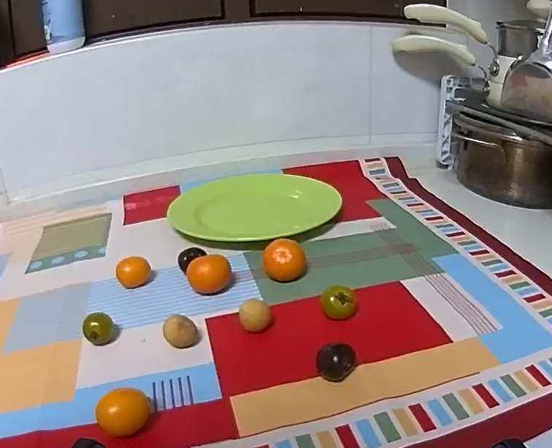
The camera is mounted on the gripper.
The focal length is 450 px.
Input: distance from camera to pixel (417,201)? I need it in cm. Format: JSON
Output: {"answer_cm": 61.5}
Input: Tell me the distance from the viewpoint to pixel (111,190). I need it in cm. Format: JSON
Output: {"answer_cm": 64.9}
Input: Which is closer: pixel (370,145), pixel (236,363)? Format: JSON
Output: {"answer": "pixel (236,363)"}
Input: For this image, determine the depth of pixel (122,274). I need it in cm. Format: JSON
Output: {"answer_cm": 43.1}
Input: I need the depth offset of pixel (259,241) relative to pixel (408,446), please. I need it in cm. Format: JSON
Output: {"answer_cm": 27.0}
